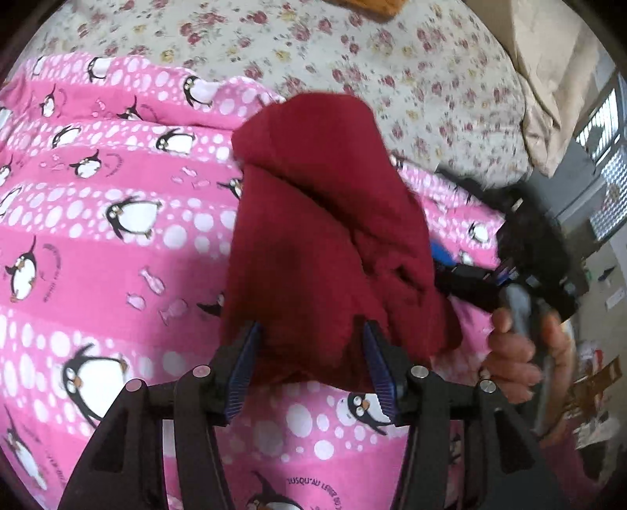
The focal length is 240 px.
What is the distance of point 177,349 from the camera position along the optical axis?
120mm

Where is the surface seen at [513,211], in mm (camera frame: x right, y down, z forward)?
(150, -39, 131)

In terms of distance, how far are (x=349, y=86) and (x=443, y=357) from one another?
0.40 m

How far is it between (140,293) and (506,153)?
803 mm

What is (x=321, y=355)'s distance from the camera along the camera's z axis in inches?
4.44

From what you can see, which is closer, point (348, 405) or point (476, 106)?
point (348, 405)

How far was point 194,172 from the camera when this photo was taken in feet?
0.72

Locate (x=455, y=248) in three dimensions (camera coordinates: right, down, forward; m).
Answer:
(0.252, -0.025, 0.373)

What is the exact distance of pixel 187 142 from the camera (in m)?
0.25

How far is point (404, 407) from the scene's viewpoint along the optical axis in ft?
0.21

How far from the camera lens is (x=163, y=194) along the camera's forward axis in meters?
0.18

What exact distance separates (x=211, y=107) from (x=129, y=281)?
0.24 m

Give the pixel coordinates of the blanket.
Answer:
[118, 243]

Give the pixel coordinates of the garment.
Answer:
(325, 235)

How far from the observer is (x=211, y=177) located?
226mm

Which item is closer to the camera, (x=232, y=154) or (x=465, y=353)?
(x=465, y=353)

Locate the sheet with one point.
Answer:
[392, 59]

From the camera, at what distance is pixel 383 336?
10.0cm

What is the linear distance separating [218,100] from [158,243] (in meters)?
0.21

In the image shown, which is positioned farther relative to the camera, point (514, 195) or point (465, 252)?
point (465, 252)
